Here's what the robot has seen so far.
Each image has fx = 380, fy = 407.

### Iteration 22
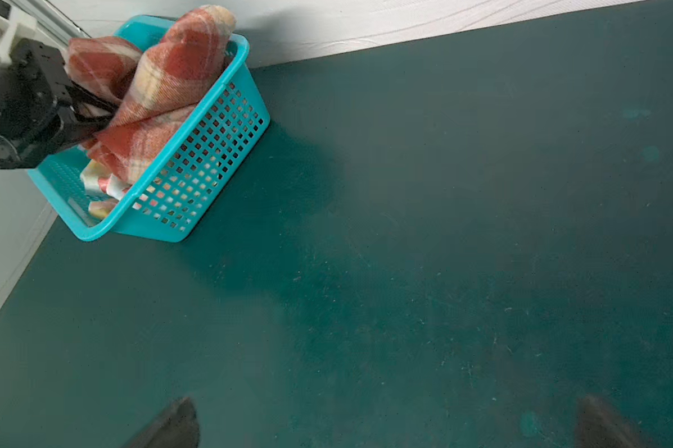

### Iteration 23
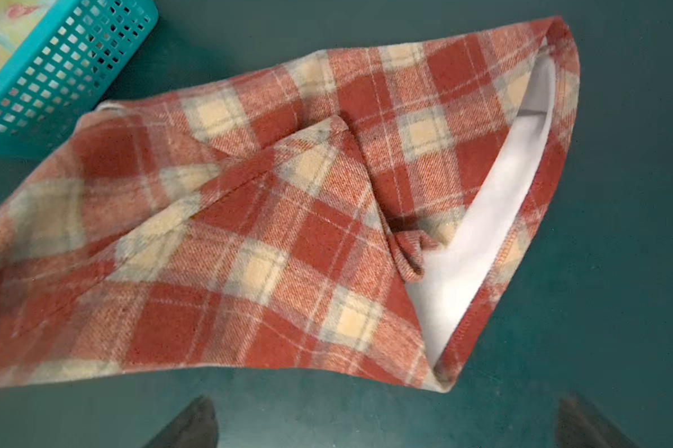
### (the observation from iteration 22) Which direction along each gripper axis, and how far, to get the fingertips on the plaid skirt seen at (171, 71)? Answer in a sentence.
My fingers reach the plaid skirt seen at (171, 71) once I move 20.6 cm to the left, 2.7 cm up and 33.7 cm forward.


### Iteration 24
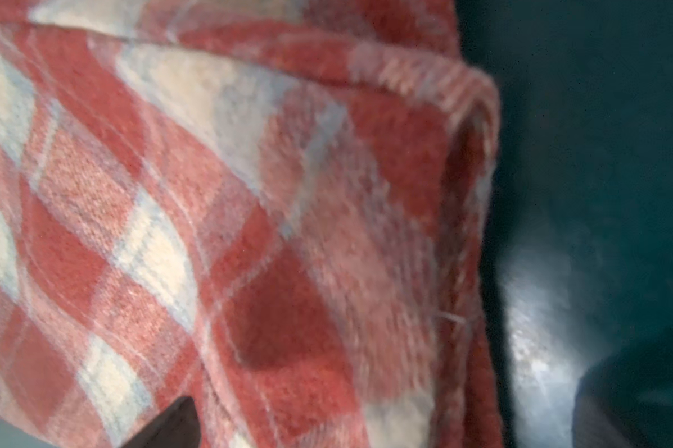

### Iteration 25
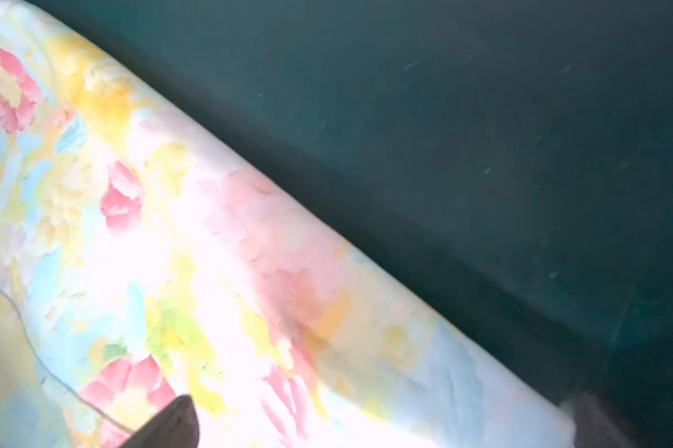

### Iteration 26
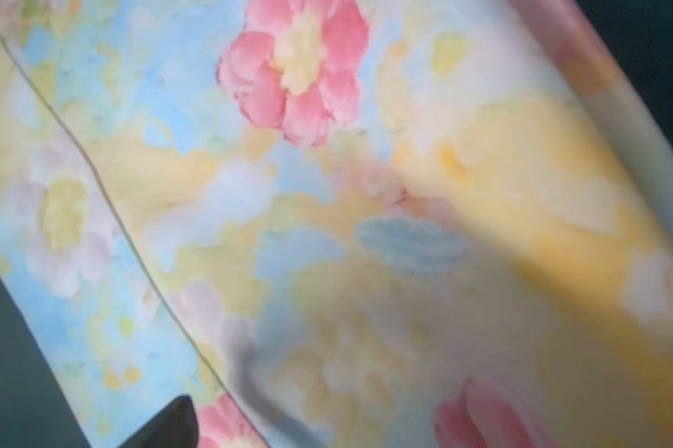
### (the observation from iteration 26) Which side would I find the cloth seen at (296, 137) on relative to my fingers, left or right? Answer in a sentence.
Compared with the jaws, the cloth seen at (296, 137) is off to the left.

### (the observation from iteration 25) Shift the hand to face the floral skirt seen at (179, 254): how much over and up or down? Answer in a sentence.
The gripper is lined up with the floral skirt seen at (179, 254) once it moves 7.4 cm to the left and 0.7 cm up.

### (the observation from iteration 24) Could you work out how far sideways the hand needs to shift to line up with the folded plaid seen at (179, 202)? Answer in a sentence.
With respect to the gripper tips, the lateral displacement of the folded plaid seen at (179, 202) is 5.6 cm to the left.

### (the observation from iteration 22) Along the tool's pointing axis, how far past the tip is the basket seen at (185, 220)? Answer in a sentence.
The gripper's remaining advance to be level with the basket seen at (185, 220) is 34.5 cm.

